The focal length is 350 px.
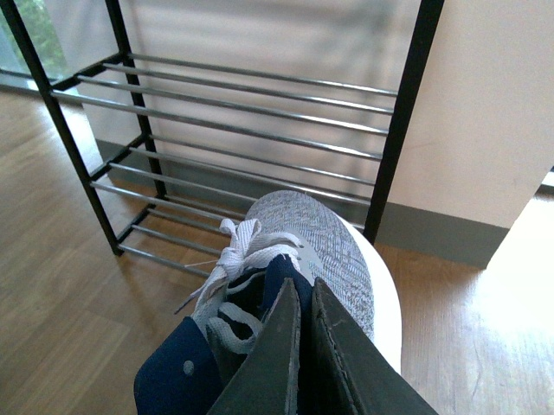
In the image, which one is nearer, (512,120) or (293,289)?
(293,289)

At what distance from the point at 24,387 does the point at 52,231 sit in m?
0.414

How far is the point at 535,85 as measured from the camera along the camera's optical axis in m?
0.509

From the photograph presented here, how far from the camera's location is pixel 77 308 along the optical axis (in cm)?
70.5

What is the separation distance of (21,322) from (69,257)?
0.579 feet

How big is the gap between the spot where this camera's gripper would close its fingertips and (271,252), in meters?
0.030

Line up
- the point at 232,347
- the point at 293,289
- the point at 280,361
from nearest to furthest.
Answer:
the point at 280,361, the point at 293,289, the point at 232,347

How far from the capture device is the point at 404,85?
0.403 m

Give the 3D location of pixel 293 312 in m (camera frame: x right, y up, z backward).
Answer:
(0.004, -0.023, -0.080)

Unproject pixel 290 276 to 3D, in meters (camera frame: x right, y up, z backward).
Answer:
(0.004, -0.019, -0.101)

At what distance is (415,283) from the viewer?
719mm

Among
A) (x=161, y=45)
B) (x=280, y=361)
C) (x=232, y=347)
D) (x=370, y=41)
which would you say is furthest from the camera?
(x=161, y=45)

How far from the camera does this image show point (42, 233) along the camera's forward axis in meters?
0.876

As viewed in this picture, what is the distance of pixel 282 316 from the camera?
7.8 cm

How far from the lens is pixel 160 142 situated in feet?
2.692

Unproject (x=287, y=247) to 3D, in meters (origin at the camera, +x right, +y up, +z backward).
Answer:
(0.004, -0.015, -0.140)

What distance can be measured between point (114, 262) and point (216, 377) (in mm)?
777

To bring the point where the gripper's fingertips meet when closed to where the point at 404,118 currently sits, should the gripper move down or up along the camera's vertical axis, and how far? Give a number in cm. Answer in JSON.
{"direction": "up", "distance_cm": 13.7}

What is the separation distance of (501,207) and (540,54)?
0.939 feet

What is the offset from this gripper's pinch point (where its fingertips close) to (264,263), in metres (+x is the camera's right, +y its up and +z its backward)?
(-0.013, 0.003, -0.027)

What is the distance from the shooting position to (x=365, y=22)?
0.512 metres

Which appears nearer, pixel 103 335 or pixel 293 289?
pixel 293 289

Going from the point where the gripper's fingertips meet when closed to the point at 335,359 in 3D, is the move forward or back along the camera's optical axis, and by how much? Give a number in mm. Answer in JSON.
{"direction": "back", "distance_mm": 33}

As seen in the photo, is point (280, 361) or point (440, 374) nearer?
point (280, 361)

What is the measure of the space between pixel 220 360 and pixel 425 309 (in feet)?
2.162

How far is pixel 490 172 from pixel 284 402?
2.261 feet

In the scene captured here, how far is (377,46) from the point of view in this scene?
524mm
